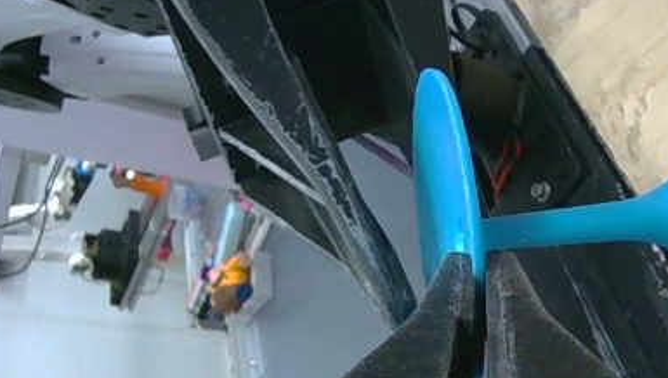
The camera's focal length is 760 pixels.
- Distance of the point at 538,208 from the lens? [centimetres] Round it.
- Around 49 centimetres
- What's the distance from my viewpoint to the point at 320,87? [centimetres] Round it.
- Around 23 centimetres
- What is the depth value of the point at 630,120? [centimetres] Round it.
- Around 44 centimetres
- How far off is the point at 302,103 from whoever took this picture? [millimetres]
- Around 186 millimetres
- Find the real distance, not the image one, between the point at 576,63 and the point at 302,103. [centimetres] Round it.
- Around 36 centimetres
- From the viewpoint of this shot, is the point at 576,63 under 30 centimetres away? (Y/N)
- N
